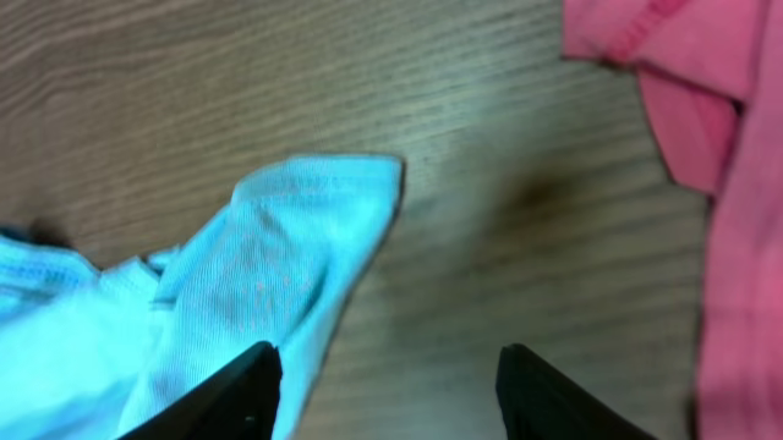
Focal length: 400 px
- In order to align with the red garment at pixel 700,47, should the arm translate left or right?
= right
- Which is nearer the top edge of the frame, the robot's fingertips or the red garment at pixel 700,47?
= the red garment at pixel 700,47
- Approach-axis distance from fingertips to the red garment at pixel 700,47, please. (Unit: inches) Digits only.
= 2.1
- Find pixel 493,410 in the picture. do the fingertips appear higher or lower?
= higher
